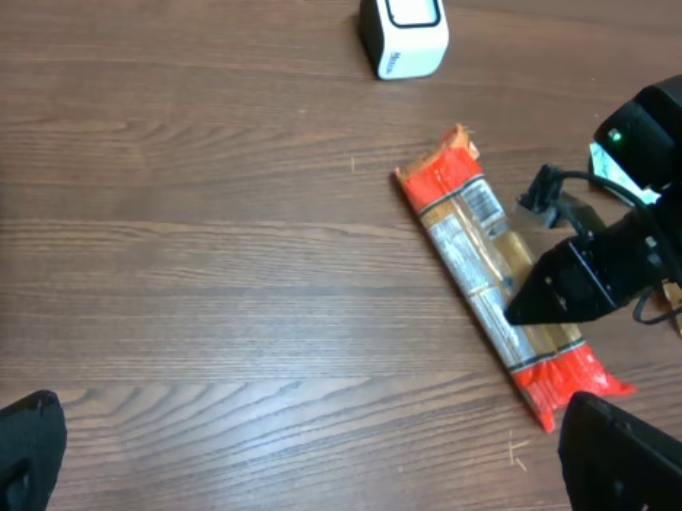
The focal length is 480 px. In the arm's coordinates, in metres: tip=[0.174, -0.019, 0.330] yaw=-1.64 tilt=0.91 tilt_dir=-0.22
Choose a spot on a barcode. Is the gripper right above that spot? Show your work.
Barcode: pixel (480, 197)
Spot straight below the gripper: (222, 456)
Offset right in the image ≈ 0.241 m
Offset up in the image ≈ 0.251 m
Image right, in the arm's axes = (cos(yaw), sin(yaw)) = (cos(-1.64), sin(-1.64)) = (-0.069, -0.998)
Image up, in the arm's axes = (-sin(yaw), cos(yaw)) = (0.998, -0.069)
Move = offset right · image right + offset up · image up = 0.241 · (-0.069, -0.998) + 0.251 · (0.998, -0.069) = (0.234, -0.258) m
New position = tip + move = (0.174, -0.019) + (0.234, -0.258) = (0.408, -0.277) m
Distance to move = √(0.234² + (-0.258)²) = 0.348 m
Lined up (within 0.02 m)? 0.348 ≥ 0.02, so no
